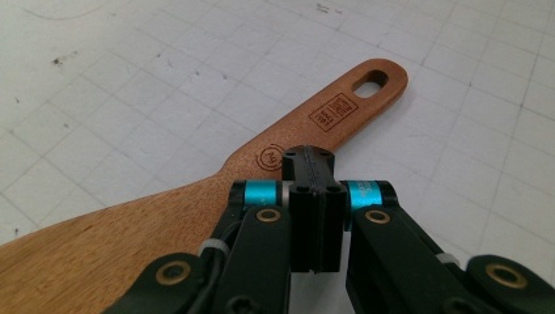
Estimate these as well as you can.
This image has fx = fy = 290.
depth reading for pixel (286, 22) - 159 millimetres
camera range to pixel (208, 208) - 95 millimetres
foreground pick, pixel (262, 76) vs pixel (38, 238) - pixel (38, 238)
range offset pixel (182, 28) behind pixel (313, 192) - 84 millimetres
pixel (203, 174) z distance from camera - 112 millimetres
